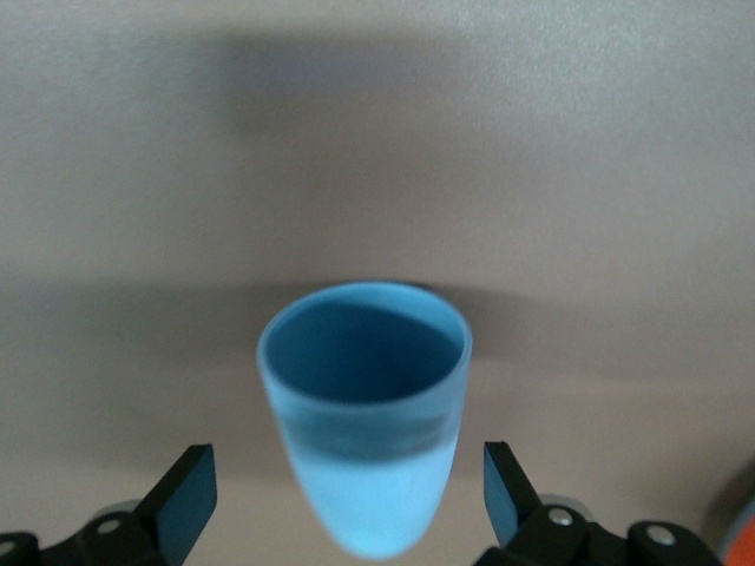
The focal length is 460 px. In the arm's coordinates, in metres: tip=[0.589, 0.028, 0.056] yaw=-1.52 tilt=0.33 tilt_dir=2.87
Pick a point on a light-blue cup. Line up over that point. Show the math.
Light-blue cup: at (362, 362)
Where the gripper would land: (350, 450)
Gap right in the picture: about -0.003 m
Gap up in the picture: about 0.000 m
Picture right, in the arm's axes = (cos(yaw), sin(yaw)) = (cos(-1.52), sin(-1.52)) = (0.051, -0.999)
Picture up, in the arm's axes = (-sin(yaw), cos(yaw)) = (0.999, 0.051)
Move = gap right * picture right + gap up * picture up = -0.003 * (0.051, -0.999) + 0.000 * (0.999, 0.051) = (0.000, 0.003) m
Target = tip + move = (0.589, 0.028) + (0.000, 0.003) = (0.589, 0.031) m
Distance to move = sqrt(0.000^2 + 0.003^2) = 0.003 m
Lined up before moving (within 0.02 m)? 0.003 < 0.02, so yes
